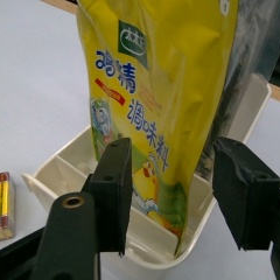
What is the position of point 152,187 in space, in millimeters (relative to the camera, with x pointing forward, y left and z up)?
(172, -8, -32)

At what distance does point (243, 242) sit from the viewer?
76mm

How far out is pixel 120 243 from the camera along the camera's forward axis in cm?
7.7

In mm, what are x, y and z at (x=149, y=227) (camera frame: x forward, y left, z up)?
(196, -8, -68)

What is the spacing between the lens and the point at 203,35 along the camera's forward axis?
0.092 m

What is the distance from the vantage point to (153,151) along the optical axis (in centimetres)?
16.0

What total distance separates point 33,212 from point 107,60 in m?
0.168

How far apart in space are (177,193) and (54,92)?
28.7cm

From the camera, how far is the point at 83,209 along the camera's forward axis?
65 mm

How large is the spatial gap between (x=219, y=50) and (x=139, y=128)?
0.295ft

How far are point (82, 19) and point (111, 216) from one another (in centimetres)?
15.5

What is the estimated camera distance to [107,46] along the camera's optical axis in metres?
0.166

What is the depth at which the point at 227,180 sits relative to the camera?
0.085 meters

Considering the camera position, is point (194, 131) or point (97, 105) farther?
point (97, 105)

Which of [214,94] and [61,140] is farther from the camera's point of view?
[61,140]

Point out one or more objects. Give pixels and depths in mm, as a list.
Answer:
- glossy yellow plastic pouch (161, 88): 129 mm

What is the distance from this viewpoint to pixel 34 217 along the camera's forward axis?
0.251 metres

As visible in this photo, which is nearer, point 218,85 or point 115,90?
point 218,85
